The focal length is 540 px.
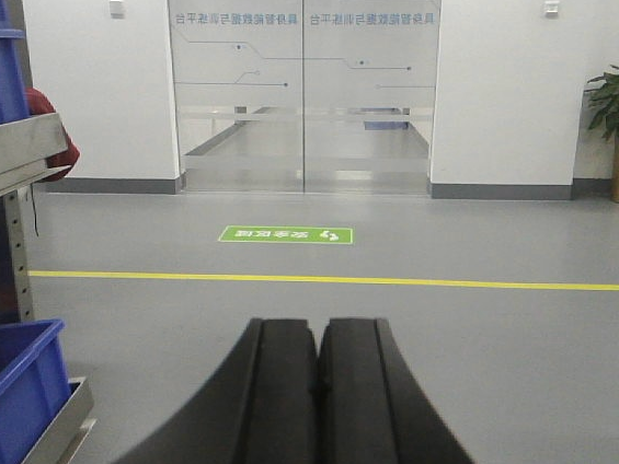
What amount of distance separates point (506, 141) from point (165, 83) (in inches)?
93.17

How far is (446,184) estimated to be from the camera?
3.754 m

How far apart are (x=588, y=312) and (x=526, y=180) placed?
173.5 centimetres

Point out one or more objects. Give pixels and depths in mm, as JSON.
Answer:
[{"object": "blue bin", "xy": [2, 393], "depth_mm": 901}, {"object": "metal rack", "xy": [13, 152], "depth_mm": 853}]

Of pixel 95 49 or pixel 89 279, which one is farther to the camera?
pixel 95 49

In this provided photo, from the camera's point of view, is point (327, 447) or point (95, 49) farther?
point (95, 49)

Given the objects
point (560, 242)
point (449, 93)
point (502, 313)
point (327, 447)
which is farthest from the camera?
point (449, 93)

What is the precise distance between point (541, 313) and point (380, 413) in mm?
2265

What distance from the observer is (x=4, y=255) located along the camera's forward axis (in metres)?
1.067

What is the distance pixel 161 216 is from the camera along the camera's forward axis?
3.396 m

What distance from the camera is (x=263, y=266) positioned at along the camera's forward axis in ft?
8.528

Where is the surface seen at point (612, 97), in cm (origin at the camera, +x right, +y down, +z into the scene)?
(195.1, -86.5, 343.0)

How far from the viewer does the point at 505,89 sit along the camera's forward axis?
11.594 feet

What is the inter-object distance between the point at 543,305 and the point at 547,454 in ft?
2.948

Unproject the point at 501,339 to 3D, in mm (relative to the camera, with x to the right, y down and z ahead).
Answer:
(690, 386, 1967)

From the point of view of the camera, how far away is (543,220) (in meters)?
3.280

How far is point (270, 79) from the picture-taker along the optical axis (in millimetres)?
3677

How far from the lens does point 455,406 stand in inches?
63.43
